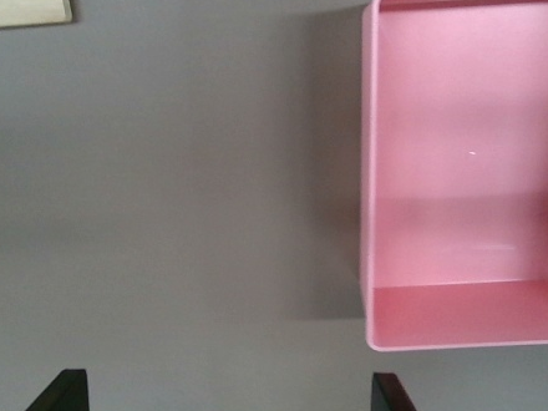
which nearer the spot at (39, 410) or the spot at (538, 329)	the spot at (39, 410)
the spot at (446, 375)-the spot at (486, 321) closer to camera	the spot at (486, 321)
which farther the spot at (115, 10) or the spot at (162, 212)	the spot at (162, 212)
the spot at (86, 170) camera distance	50.0 centimeters
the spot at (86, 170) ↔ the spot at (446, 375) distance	48.4 centimeters
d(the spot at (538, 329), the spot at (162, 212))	39.6 centimeters
